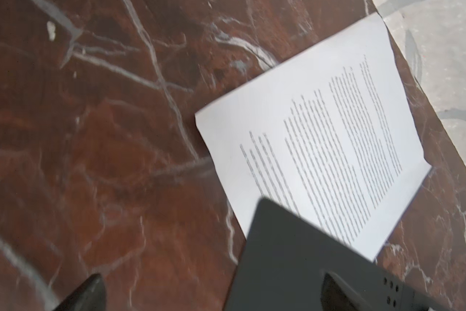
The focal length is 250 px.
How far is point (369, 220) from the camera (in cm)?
26.2
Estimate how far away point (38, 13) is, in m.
0.13
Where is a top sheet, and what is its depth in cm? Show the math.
Pixel: (310, 135)
Opposite edges: (285, 62), (370, 259)
Span in pixels = sqrt((370 - 285)^2 + (259 - 62)^2) = 215 px
Actual span ≈ 20.8 cm
Depth = focal length * actual span / span in pixels = 250 * 20.8 / 215 = 24.2 cm
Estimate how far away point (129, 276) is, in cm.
13.8
